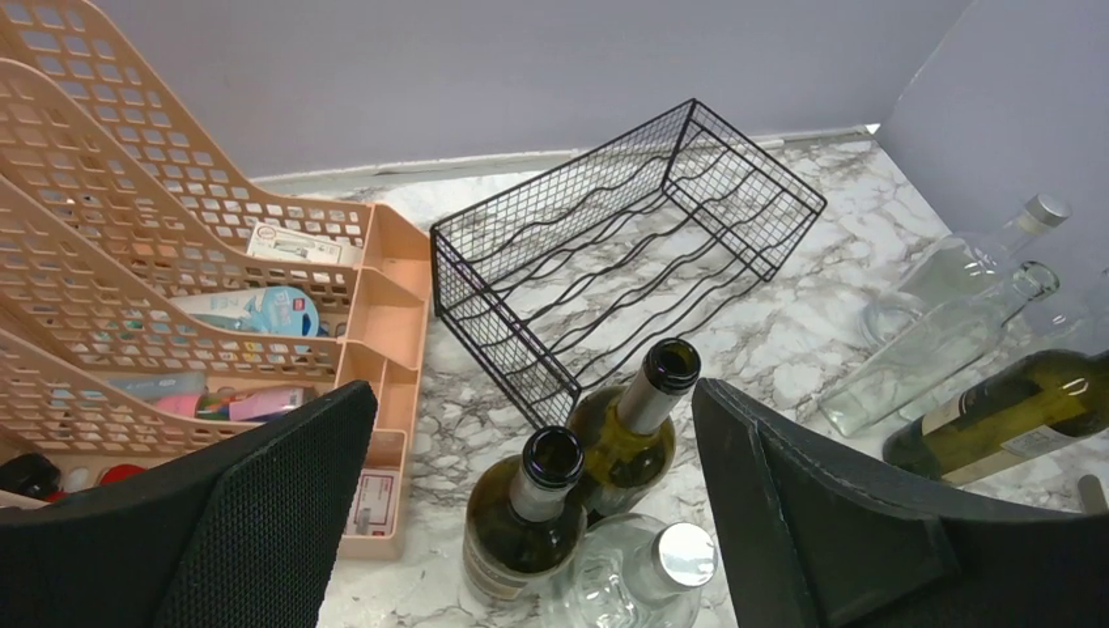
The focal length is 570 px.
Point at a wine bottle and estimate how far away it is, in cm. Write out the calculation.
Pixel: (525, 529)
Opposite edges: (466, 517), (582, 511)
Span in the image = √((582 - 466)² + (517 - 511)²) = 116 px
Actual span ≈ 6.8 cm
Depth = focal length · actual span / span in the image = 570 · 6.8 / 116 = 33.4 cm
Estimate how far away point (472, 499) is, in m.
0.334
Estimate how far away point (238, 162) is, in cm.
66.5
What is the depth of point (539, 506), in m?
0.279
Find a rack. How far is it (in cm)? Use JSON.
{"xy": [590, 264], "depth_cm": 69.2}
